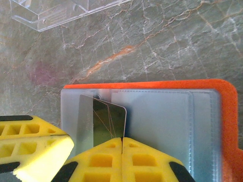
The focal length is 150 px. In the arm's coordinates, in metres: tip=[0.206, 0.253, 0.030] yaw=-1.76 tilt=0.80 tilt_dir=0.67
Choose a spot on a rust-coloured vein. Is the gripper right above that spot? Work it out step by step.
Rust-coloured vein: pixel (109, 58)
Going straight down, the gripper lands at: (137, 139)
Gap right in the image ~ -0.026 m
Gap up in the image ~ 0.062 m
Image right, in the arm's axes = (cos(yaw), sin(yaw)) = (cos(-1.76), sin(-1.76)) = (-0.188, -0.982)
Image up, in the arm's axes = (-sin(yaw), cos(yaw)) = (0.982, -0.188)
Move = gap right * image right + gap up * image up = -0.026 * (-0.188, -0.982) + 0.062 * (0.982, -0.188) = (0.066, 0.014) m
Goal = tip + move = (0.206, 0.253) + (0.066, 0.014) = (0.272, 0.267) m
Length of the move = sqrt(0.066**2 + 0.014**2) = 0.067 m
Lined up (within 0.02 m)? 0.067 >= 0.02, so no
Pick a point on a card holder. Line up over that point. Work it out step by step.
Card holder: pixel (163, 113)
Going straight down, the gripper lands at: (137, 139)
Gap right in the image ~ 0.023 m
Gap up in the image ~ 0.021 m
Image right, in the arm's axes = (cos(yaw), sin(yaw)) = (cos(-1.76), sin(-1.76)) = (-0.188, -0.982)
Image up, in the arm's axes = (-sin(yaw), cos(yaw)) = (0.982, -0.188)
Move = gap right * image right + gap up * image up = 0.023 * (-0.188, -0.982) + 0.021 * (0.982, -0.188) = (0.016, -0.027) m
Goal = tip + move = (0.206, 0.253) + (0.016, -0.027) = (0.222, 0.226) m
Length of the move = sqrt(0.016**2 + (-0.027)**2) = 0.031 m
Lined up already (within 0.02 m)? 0.031 >= 0.02, so no
